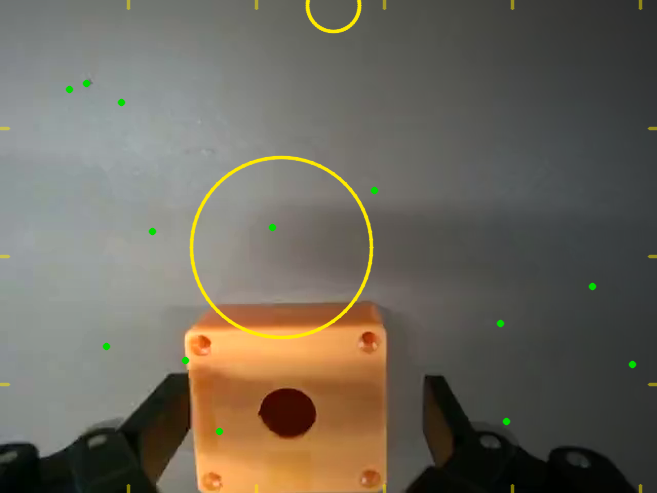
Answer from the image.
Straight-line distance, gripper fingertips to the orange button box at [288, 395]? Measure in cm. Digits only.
1.0
